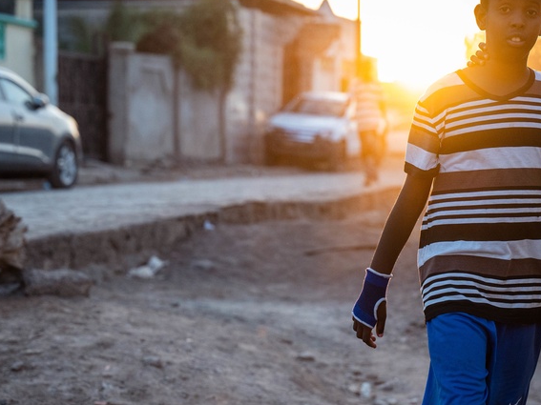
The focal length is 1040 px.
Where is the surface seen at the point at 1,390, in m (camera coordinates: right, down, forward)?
(-1.24, 0.87, 4.83)

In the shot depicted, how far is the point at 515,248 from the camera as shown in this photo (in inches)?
107

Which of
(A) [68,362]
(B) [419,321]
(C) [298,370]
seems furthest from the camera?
(B) [419,321]

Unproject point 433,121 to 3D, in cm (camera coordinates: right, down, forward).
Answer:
(44, -22, 277)

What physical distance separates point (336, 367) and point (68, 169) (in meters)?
9.48

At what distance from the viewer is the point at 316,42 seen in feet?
98.9

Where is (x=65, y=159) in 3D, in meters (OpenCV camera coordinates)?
(-2.99, -0.62, 15.34)

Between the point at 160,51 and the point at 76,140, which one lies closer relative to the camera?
the point at 76,140

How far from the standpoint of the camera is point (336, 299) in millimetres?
9044

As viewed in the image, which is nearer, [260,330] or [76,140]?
[260,330]

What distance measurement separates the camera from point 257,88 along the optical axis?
2741cm

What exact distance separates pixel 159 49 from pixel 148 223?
1527cm

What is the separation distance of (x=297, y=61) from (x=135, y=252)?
21.1m

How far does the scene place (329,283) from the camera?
31.8 feet

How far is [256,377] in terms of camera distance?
5.74m

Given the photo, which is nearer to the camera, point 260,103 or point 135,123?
point 135,123

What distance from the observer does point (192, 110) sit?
80.8 feet

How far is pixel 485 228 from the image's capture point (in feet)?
8.86

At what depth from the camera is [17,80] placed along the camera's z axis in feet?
46.5

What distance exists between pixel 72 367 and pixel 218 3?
20.4 meters

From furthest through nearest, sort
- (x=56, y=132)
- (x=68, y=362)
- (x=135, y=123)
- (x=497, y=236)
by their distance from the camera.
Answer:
(x=135, y=123), (x=56, y=132), (x=68, y=362), (x=497, y=236)

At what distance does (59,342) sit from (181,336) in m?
0.87

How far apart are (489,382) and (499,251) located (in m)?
0.35
